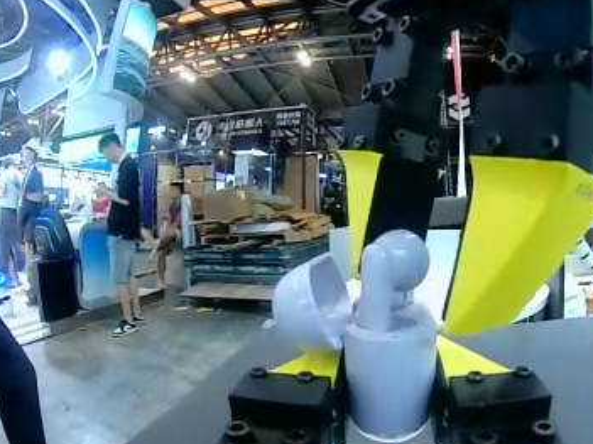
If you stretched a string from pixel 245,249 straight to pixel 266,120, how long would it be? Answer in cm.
roughly 311 centimeters
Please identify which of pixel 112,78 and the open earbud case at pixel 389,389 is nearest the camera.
the open earbud case at pixel 389,389
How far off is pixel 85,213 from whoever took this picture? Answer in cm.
roughly 275 centimeters
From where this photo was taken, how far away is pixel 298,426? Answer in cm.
roughly 7 centimeters
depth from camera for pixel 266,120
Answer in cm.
roughly 563 centimeters
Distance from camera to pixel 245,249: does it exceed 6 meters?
no
